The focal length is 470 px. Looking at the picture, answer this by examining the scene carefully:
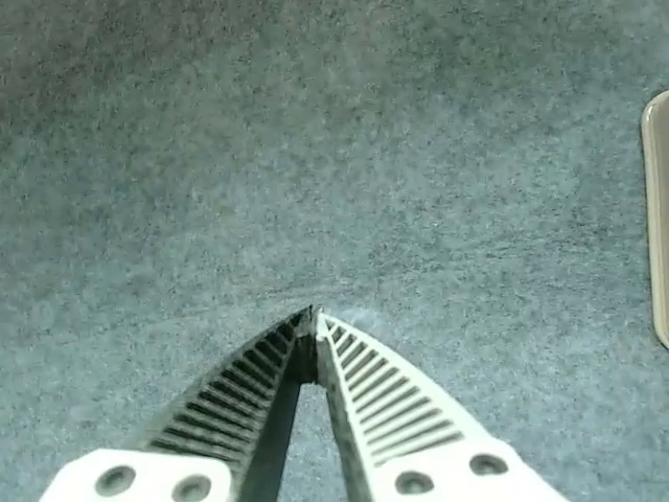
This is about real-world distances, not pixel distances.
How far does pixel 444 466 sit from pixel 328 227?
0.24m

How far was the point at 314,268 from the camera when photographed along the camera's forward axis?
1.005ft

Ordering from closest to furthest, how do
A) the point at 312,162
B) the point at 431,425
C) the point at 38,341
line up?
1. the point at 431,425
2. the point at 312,162
3. the point at 38,341

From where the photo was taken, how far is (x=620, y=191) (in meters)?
0.27

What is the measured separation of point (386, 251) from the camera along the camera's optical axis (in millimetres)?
295

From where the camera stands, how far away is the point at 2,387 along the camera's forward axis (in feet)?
1.20

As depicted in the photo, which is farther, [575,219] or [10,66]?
[10,66]

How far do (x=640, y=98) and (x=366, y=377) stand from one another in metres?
0.26

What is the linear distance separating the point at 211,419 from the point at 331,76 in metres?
0.27

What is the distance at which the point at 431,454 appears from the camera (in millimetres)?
75

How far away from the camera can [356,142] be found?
11.92 inches

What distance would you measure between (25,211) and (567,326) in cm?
38.9

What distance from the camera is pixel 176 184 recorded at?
0.33 m

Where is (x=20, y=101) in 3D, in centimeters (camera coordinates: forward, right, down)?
(37.2, -24.8, -11.7)

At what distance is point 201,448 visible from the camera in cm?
8.2

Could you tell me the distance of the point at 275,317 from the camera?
0.31 meters

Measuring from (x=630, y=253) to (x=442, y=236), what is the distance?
0.10 m

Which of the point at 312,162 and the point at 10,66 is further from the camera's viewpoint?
the point at 10,66

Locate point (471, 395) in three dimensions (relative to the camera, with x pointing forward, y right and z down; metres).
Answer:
(0.278, 0.080, 0.085)

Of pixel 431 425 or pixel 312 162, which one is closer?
pixel 431 425

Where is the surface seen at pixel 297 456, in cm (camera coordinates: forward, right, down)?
(30.2, -2.4, 13.1)

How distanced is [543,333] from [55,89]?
0.39 metres

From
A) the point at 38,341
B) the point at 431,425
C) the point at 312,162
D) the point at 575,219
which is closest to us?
the point at 431,425
